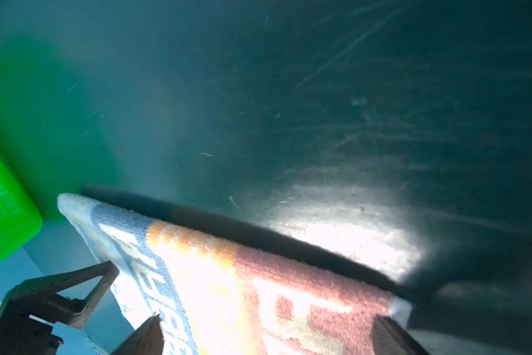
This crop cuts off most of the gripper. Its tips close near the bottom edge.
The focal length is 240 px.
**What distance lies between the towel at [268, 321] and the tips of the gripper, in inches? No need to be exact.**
1 in

